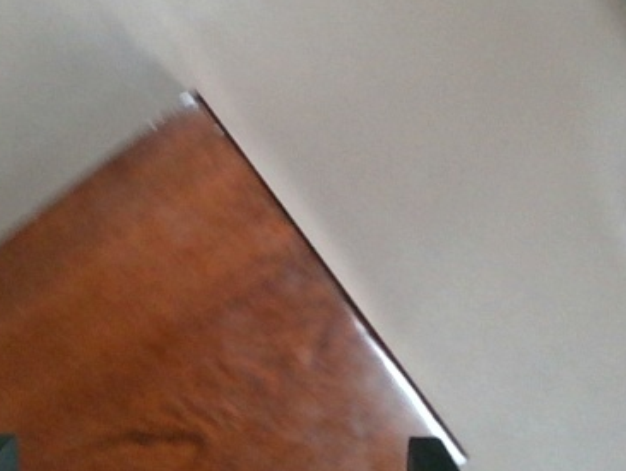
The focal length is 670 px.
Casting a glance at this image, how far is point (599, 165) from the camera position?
23.71 inches

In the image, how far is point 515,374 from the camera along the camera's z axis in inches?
24.13

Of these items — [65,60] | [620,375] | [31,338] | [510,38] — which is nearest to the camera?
[31,338]

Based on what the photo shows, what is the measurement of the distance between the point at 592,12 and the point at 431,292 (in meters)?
0.278

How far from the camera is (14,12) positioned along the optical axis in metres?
0.540

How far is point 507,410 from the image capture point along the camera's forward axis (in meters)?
0.615

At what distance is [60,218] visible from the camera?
355 mm

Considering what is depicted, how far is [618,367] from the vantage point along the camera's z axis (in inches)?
24.50

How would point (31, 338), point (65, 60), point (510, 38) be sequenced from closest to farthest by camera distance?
point (31, 338) → point (65, 60) → point (510, 38)

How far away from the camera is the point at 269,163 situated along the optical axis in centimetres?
57.3

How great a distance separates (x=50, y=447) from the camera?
14.37 inches

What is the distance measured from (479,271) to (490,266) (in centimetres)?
1.0

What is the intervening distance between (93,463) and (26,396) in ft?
0.175

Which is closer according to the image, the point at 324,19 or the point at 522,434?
the point at 324,19

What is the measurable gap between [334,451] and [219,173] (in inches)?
6.66

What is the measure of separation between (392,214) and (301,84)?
0.451ft

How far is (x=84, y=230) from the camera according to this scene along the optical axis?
35.7 centimetres

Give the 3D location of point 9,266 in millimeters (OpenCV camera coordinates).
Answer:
(-169, 17, 355)

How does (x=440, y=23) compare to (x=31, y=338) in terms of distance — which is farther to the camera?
(x=440, y=23)

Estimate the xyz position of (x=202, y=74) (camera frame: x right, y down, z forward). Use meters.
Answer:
(-0.095, -0.138, 0.560)

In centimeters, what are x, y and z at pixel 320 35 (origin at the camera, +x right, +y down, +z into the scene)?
(0.6, -17.2, 56.7)

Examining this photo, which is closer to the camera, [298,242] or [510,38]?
[298,242]

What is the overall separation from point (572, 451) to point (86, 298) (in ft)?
1.558
